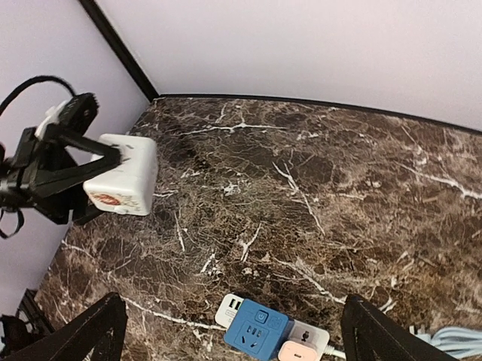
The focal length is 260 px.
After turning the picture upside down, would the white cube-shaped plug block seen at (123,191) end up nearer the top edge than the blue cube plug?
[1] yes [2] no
2
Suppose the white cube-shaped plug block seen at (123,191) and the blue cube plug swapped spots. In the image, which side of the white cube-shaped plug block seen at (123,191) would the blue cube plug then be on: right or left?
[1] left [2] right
1
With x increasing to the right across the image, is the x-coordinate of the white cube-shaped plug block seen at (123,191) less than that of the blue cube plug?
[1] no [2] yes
2
